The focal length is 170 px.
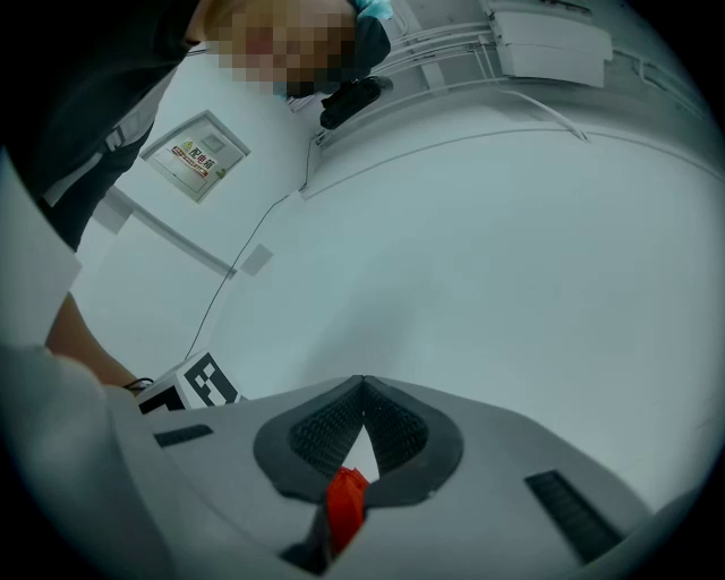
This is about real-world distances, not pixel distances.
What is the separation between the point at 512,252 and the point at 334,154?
63.16 inches

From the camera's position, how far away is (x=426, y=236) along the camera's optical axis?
450 mm

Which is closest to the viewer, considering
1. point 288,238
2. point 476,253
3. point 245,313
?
point 476,253

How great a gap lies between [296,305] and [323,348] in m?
0.222

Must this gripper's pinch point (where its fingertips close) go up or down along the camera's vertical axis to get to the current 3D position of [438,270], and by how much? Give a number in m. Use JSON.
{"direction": "up", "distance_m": 0.101}

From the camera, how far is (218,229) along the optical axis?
734 millimetres

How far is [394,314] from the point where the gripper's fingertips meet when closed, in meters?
0.301

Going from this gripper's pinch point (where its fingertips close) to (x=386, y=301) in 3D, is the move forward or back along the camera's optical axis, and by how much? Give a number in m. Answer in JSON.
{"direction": "forward", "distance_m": 0.315}

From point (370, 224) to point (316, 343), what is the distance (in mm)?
436

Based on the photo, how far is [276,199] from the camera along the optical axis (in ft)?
3.373

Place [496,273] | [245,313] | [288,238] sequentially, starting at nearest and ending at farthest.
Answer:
1. [496,273]
2. [245,313]
3. [288,238]

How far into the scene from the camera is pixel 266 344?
57.6cm

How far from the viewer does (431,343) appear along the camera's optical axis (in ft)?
1.085

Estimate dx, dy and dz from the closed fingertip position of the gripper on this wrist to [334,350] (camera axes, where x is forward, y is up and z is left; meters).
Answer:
(0.324, -0.106, 0.072)

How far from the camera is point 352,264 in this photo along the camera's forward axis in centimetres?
54.0

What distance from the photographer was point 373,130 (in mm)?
1123

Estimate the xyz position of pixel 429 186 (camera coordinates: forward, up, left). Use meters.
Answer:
(0.532, 0.369, -0.230)

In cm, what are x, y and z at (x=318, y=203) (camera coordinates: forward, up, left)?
(91.9, 50.7, 27.0)

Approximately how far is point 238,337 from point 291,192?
105.7 centimetres

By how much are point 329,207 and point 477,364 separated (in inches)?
34.63

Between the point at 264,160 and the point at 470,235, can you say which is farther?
the point at 264,160

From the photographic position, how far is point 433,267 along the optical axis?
40.0 cm

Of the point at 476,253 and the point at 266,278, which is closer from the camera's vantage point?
the point at 476,253

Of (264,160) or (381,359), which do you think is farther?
(264,160)

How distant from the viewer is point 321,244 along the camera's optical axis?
691 mm

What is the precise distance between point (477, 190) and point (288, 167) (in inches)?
52.39

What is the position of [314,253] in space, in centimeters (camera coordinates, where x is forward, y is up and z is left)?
(68.7, 15.3, 21.1)
